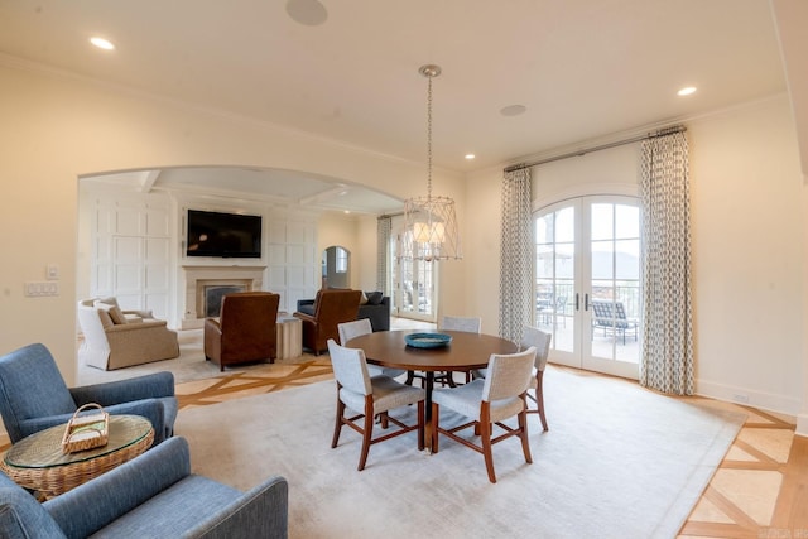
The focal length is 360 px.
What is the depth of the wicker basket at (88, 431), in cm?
173.8
